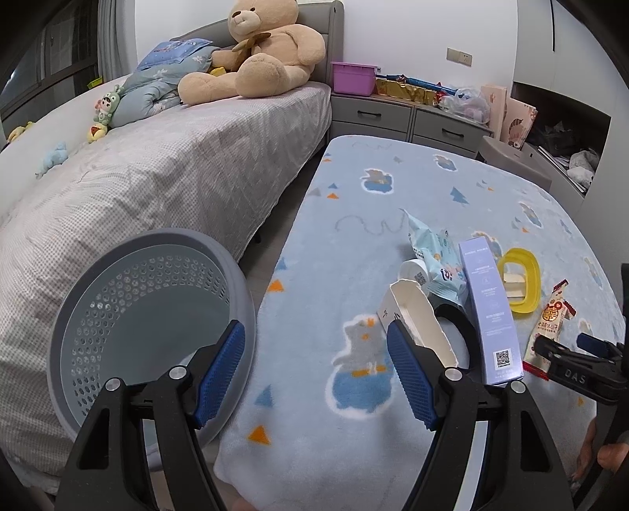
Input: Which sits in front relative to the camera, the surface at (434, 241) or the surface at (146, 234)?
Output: The surface at (434, 241)
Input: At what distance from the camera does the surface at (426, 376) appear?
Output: About 2.9 in
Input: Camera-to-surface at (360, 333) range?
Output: About 7.7 in
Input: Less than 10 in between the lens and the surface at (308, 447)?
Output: Yes
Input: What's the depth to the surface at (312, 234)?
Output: About 11.0 in
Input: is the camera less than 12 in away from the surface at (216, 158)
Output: No
